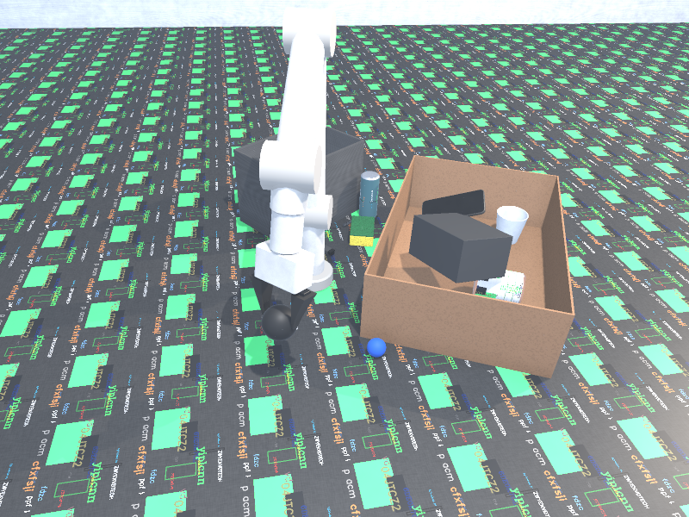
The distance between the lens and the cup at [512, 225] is 1415mm.
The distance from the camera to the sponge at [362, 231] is 1429mm.
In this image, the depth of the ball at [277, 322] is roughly 934mm.
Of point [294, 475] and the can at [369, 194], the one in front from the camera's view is point [294, 475].
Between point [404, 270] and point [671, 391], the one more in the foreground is point [671, 391].
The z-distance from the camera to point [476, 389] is 1040mm.
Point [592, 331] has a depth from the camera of 1190mm.
